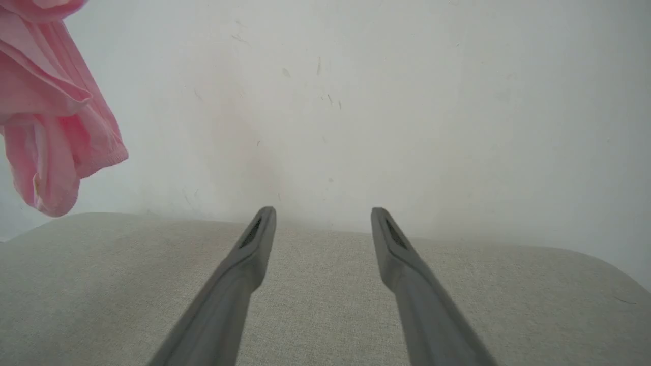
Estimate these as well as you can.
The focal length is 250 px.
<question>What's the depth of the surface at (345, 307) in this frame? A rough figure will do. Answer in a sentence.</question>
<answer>I'd say 0.26 m.</answer>
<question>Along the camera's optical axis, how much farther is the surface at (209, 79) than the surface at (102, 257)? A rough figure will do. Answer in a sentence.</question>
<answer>The gap is 0.13 m.</answer>
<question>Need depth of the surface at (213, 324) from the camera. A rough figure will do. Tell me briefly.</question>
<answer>Estimated at 0.06 m.</answer>
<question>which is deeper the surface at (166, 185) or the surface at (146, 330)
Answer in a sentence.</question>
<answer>The more distant is the surface at (166, 185).</answer>
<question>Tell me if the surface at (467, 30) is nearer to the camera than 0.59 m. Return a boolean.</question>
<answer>True</answer>
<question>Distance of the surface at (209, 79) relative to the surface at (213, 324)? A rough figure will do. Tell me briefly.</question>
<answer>0.55 m or so.</answer>
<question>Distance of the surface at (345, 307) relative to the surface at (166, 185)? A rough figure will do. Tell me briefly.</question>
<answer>0.61 m</answer>
